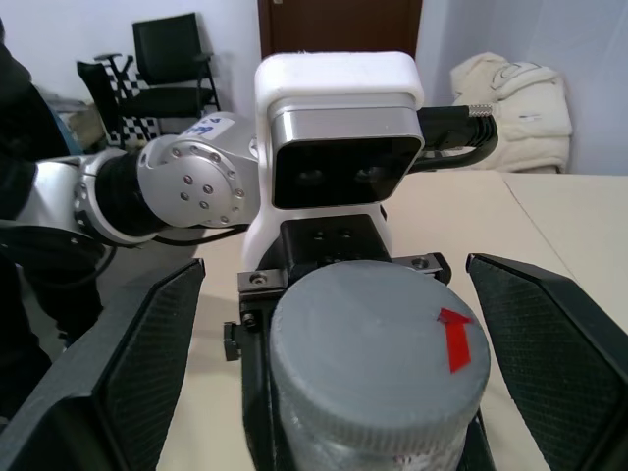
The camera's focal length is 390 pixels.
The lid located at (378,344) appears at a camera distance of 3.0 inches.
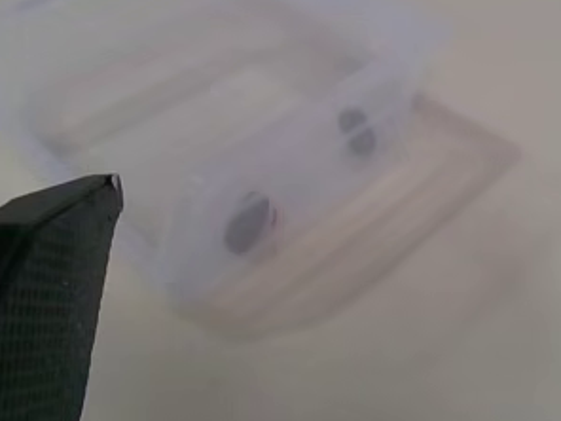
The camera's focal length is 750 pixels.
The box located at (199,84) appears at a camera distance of 10.8 inches.
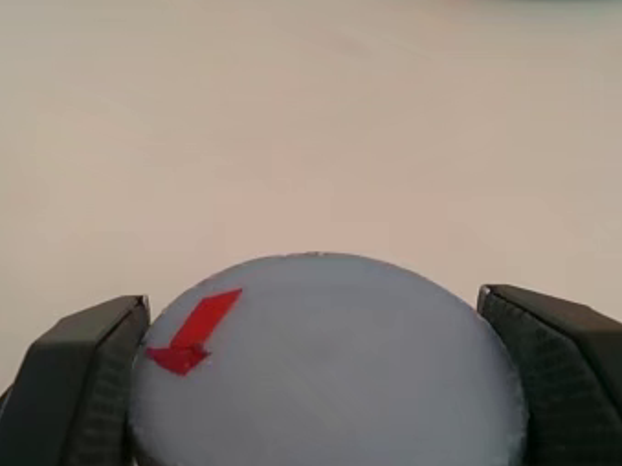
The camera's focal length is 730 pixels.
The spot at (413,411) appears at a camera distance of 3.1 inches.
